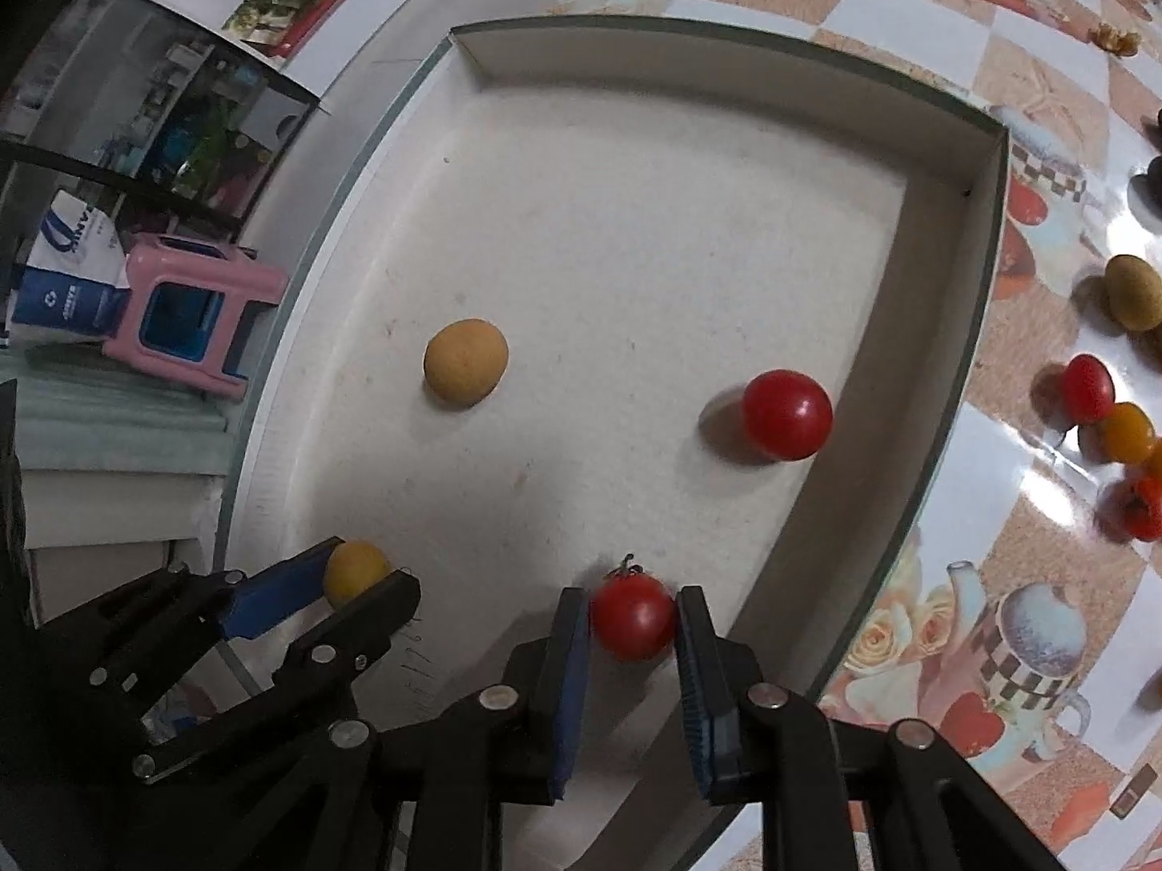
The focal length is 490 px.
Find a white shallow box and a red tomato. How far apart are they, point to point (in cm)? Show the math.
White shallow box: pixel (945, 254), depth ≈ 11.6 cm
Red tomato: pixel (786, 415), depth ≈ 10.9 cm
Gap across the image ≈ 8.0 cm
Depth gap = 11.6 − 10.9 = 0.7 cm
Distance = √(gap across the image² + depth gap²) = √(8.0² + 0.7²) = 8.0 cm
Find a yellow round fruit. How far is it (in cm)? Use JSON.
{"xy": [351, 571], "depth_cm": 14.0}
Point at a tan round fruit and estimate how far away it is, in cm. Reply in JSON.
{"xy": [466, 360], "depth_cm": 13.0}
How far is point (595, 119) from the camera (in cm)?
14.7
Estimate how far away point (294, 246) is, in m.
0.989
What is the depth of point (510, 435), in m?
0.149
